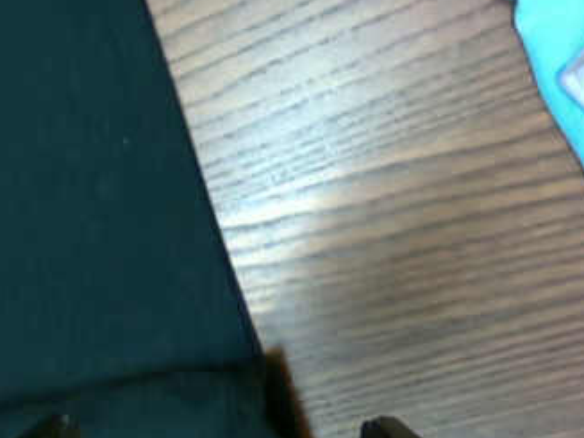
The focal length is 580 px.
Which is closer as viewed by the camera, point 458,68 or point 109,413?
point 458,68

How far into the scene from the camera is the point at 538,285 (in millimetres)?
240

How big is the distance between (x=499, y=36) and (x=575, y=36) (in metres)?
0.026

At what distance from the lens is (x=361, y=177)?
0.242 metres

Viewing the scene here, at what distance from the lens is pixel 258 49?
0.241m

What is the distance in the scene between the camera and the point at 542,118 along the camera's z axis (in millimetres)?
235

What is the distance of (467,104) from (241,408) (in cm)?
15.8

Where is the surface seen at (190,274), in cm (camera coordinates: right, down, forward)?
(-4.5, 2.4, 25.2)

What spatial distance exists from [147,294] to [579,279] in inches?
6.94

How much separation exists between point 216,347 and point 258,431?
4.2 cm

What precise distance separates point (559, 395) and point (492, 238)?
0.225ft

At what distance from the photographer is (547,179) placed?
236 mm

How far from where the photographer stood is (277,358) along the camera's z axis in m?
0.252

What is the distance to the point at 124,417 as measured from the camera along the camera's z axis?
0.857 feet

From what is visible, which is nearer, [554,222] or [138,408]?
[554,222]

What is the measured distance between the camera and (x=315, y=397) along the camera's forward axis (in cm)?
25.2

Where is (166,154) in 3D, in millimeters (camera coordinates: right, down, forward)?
(-55, -28, 248)

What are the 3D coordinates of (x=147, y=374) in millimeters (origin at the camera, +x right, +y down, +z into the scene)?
(-67, 71, 258)

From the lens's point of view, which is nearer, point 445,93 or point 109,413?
point 445,93

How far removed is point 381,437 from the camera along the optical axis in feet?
0.282

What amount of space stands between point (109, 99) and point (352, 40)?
10.6cm
